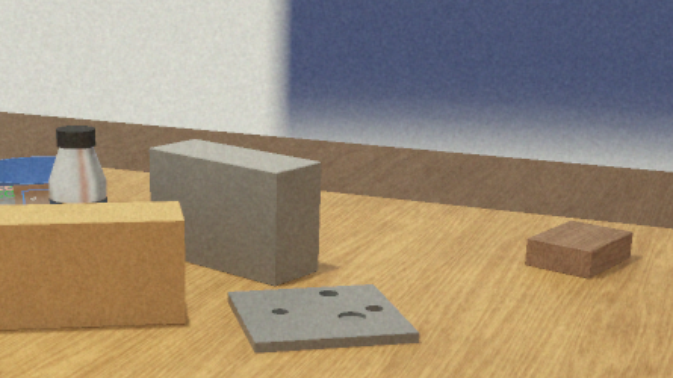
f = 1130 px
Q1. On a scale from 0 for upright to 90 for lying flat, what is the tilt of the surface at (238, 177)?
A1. 0°

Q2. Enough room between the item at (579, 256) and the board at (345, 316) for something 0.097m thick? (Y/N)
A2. Y

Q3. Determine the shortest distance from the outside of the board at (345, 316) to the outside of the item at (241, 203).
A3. 0.030m

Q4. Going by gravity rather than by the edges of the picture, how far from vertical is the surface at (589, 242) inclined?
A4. 89°

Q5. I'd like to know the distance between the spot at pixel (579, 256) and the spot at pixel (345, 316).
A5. 0.240m

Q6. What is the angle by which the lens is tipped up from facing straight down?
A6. 77°

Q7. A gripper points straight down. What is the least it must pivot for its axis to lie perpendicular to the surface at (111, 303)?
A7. 90°

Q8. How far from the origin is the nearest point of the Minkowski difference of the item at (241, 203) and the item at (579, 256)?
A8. 0.185m

